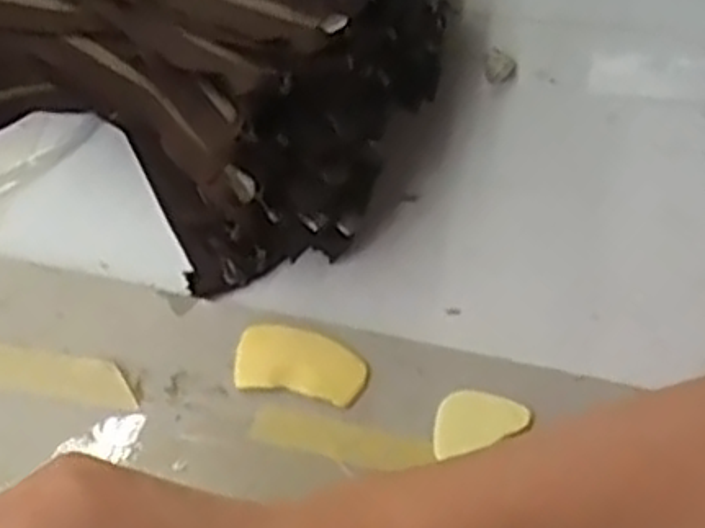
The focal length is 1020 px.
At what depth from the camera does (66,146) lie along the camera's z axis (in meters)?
0.47

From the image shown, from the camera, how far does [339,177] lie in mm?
408

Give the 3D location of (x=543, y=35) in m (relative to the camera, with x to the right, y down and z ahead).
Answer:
(0.090, -0.107, 0.472)

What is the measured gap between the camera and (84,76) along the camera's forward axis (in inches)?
17.52

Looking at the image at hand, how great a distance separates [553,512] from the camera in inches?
12.32

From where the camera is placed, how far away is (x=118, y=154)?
0.47 metres

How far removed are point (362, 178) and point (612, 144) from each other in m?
0.12

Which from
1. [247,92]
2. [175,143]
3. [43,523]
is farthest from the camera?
[175,143]

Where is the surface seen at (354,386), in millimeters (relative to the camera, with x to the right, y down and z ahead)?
(1, 49, 409)

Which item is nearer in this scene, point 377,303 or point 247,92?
point 247,92

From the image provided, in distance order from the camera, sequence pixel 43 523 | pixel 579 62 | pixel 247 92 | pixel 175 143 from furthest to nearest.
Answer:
pixel 579 62
pixel 175 143
pixel 247 92
pixel 43 523

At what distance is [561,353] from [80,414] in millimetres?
196

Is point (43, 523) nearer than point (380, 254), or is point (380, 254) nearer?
point (43, 523)

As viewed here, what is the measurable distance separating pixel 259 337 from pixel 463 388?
0.09 metres

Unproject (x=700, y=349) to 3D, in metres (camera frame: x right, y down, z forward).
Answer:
(0.139, 0.034, 0.405)

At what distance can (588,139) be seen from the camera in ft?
1.49

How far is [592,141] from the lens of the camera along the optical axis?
0.45m

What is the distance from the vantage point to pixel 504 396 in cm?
40.3

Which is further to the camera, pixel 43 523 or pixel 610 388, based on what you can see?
pixel 610 388

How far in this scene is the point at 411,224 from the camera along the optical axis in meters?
0.44

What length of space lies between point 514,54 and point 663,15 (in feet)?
0.59

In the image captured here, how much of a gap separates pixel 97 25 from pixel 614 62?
23.2 centimetres

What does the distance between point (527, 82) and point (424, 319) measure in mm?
128
